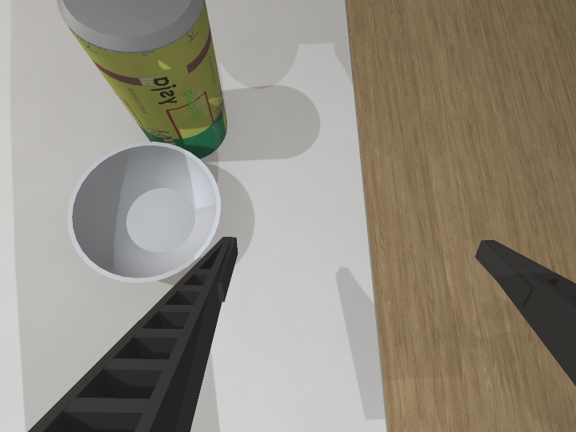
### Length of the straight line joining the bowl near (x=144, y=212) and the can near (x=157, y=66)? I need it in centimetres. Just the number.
12.0

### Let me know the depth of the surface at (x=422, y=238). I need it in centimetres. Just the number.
123.8

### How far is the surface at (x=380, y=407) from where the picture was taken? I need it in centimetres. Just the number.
21.3

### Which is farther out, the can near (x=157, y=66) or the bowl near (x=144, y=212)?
bowl

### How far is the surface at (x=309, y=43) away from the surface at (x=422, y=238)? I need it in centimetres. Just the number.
112.7

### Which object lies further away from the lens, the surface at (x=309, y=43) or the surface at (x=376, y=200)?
surface at (x=376, y=200)

